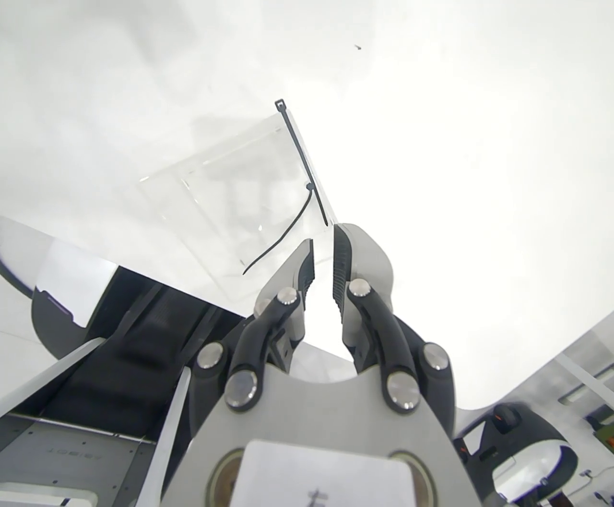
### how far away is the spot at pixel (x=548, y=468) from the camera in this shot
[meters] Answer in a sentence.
In camera coordinates, the spot at pixel (x=548, y=468) has a depth of 1.275 meters.

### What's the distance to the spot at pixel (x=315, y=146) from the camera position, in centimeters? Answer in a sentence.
Seen from the camera, the spot at pixel (x=315, y=146) lies at a depth of 16.0 centimeters.

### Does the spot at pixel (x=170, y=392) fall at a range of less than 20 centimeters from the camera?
No

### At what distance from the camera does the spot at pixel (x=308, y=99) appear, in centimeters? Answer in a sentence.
The range from the camera to the spot at pixel (x=308, y=99) is 14.8 centimeters.

